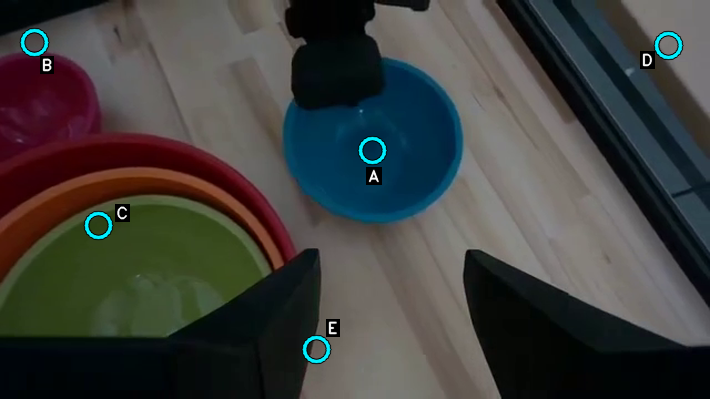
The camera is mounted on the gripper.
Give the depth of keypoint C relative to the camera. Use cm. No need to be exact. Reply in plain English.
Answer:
I'd estimate 27 centimeters.
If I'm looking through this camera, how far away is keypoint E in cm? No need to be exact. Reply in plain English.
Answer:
Approximately 33 centimeters.
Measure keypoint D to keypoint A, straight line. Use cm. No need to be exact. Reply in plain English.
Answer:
About 35 centimeters apart.
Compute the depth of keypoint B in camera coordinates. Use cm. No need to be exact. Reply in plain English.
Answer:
39 centimeters or so.
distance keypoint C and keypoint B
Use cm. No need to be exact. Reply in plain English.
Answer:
They're about 28 centimeters apart.
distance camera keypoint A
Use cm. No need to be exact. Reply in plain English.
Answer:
Close to 37 centimeters.
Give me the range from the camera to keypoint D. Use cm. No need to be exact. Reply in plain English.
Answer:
Keypoint D sits about 39 centimeters away.
